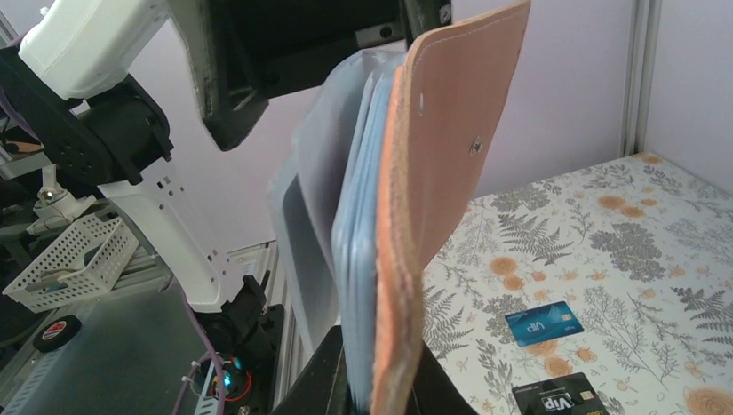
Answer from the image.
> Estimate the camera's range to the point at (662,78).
Looks like 67.0 cm.
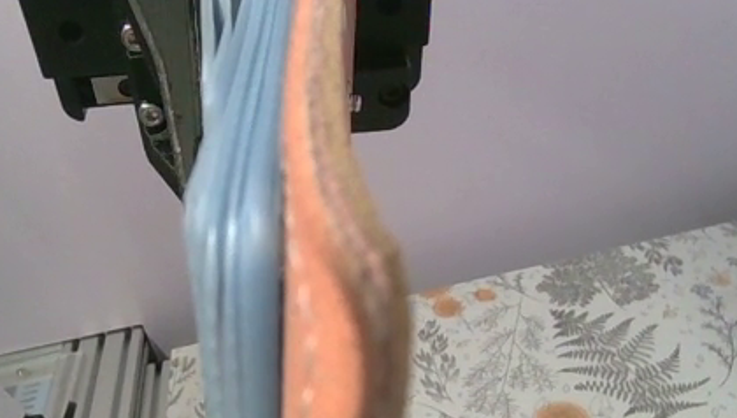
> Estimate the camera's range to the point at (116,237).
Looks like 73.8 cm.
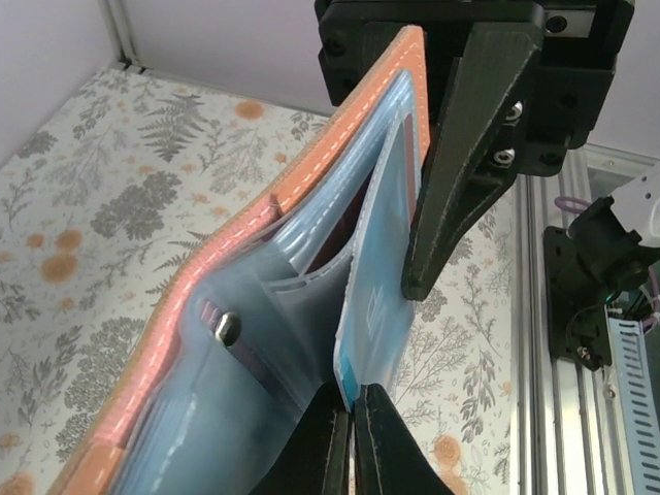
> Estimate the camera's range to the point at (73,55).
Looks like 70.1 cm.
